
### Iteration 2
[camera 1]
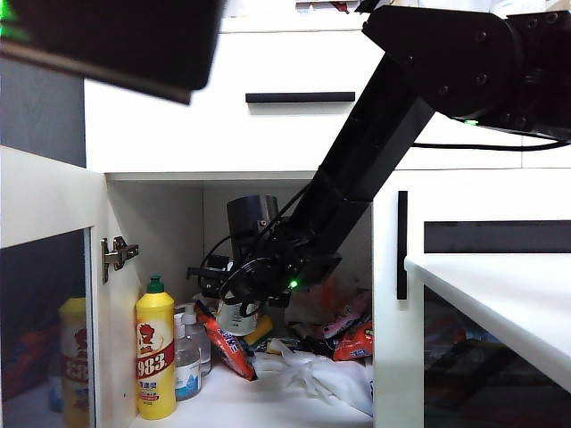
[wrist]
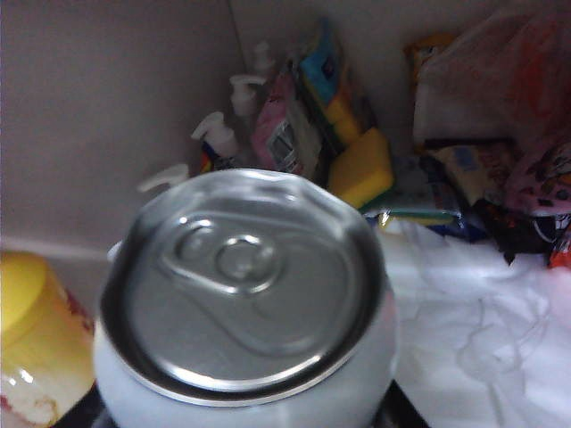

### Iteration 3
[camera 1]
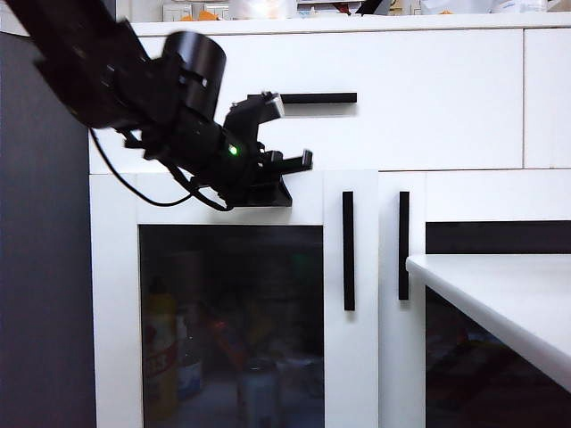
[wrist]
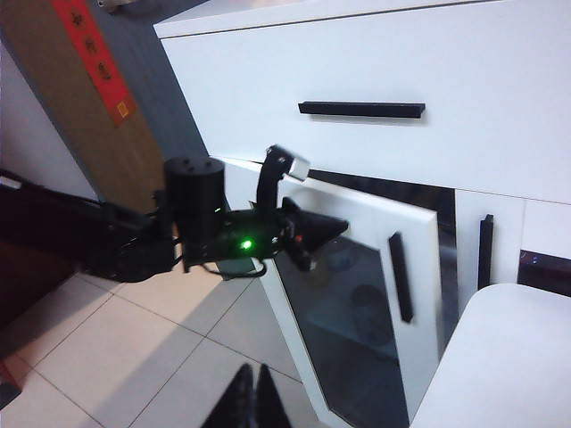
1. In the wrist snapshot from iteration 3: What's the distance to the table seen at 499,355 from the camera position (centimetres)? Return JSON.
{"estimate_cm": 40.4}
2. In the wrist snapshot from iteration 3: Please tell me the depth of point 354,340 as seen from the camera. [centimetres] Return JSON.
{"estimate_cm": 80.9}
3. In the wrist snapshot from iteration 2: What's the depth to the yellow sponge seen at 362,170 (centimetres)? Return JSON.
{"estimate_cm": 44.6}
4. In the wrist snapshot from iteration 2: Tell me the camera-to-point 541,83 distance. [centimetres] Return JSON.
{"estimate_cm": 45.4}
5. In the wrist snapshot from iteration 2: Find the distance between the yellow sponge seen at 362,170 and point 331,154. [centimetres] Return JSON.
{"estimate_cm": 9.2}
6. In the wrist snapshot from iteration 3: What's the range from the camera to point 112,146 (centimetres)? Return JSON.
{"estimate_cm": 186.0}
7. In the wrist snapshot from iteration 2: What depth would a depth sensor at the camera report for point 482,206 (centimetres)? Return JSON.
{"estimate_cm": 40.7}
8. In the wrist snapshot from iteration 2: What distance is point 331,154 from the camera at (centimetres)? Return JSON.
{"estimate_cm": 53.0}
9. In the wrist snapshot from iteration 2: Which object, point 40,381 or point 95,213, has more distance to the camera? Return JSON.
{"estimate": "point 95,213"}
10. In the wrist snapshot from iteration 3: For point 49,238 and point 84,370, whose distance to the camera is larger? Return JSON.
{"estimate": "point 84,370"}
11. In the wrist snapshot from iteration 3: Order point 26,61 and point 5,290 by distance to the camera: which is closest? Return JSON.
{"estimate": "point 26,61"}
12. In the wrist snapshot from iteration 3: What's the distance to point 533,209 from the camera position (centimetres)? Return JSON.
{"estimate_cm": 40.6}
